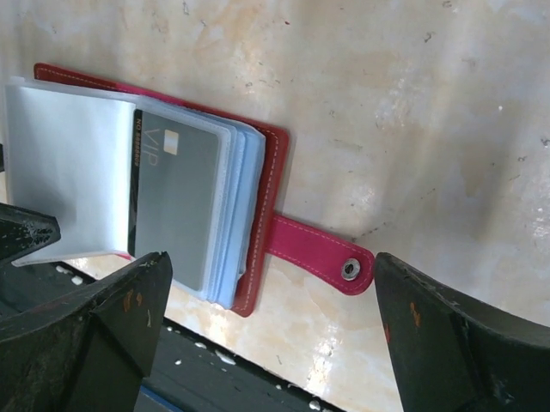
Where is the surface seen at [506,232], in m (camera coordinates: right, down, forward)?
(0.089, 0.010, 0.140)

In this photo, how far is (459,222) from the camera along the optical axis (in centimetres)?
14.6

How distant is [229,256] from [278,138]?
6.3cm

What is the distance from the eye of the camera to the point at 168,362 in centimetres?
24.5

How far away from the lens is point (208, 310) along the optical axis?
220mm

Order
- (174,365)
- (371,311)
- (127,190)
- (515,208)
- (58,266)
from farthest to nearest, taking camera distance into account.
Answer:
1. (58,266)
2. (174,365)
3. (127,190)
4. (371,311)
5. (515,208)

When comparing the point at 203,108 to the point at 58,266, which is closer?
the point at 203,108

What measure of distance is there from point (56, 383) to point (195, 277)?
4.86 inches

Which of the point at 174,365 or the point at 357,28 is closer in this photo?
the point at 357,28

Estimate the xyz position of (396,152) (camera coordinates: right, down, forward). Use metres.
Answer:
(0.049, -0.022, 0.150)

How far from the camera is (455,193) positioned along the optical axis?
0.472ft

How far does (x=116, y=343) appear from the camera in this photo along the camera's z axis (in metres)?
0.099

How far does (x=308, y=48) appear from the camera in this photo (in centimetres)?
15.3

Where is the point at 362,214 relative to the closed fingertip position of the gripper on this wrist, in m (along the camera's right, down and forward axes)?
(0.041, -0.018, 0.014)

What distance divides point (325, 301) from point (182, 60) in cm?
13.7

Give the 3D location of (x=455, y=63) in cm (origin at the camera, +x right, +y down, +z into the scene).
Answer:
(6.5, -5.1, 13.2)

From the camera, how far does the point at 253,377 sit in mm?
217

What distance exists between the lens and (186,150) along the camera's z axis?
0.177 meters

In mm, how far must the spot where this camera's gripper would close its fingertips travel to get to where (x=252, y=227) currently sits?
38

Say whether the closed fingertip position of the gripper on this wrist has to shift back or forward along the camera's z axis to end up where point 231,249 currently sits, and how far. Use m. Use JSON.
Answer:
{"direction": "forward", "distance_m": 0.036}

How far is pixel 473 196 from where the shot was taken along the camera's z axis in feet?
0.465

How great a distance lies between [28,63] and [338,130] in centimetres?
20.0

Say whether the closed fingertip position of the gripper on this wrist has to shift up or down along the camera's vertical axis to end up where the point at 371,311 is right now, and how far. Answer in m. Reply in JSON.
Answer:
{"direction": "down", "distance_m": 0.028}

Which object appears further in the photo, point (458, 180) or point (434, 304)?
point (458, 180)

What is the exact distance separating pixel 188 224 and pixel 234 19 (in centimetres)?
9.9

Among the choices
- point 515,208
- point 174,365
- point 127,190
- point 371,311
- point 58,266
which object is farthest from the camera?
point 58,266

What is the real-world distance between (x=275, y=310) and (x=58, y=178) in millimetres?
132
